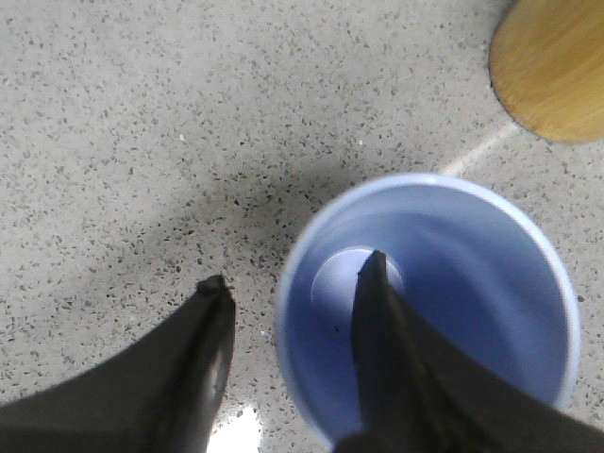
- In three-dimensional space, how far apart are point column 146, row 102 and point column 386, row 64 in m? Answer in JSON.
- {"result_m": 0.123}
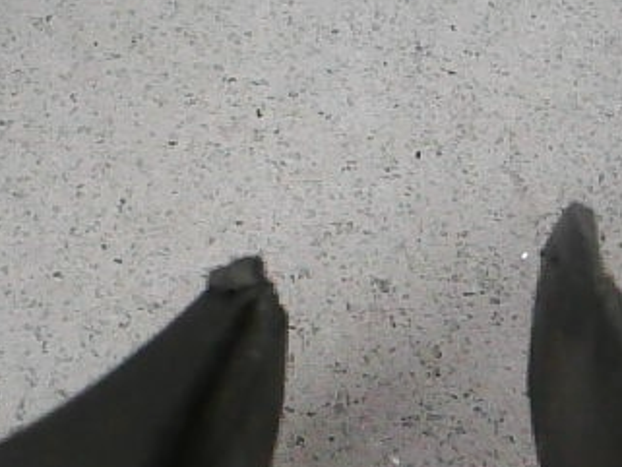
- In three-dimensional space, how far apart are point column 553, row 225 and point column 483, row 72 in m? Answer in JSON.
- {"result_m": 0.069}
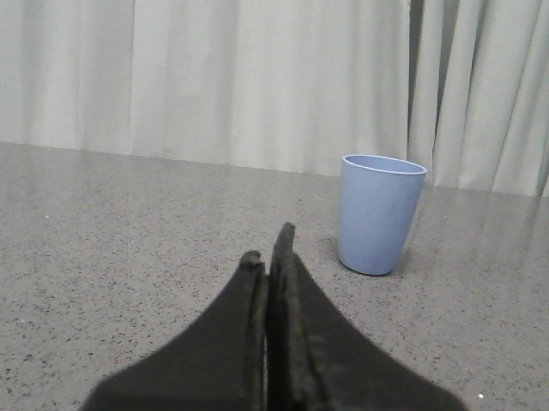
- In three-dimensional space, how far apart are point column 455, row 55 and point column 169, row 107 in m? Answer in JSON.
- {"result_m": 0.521}
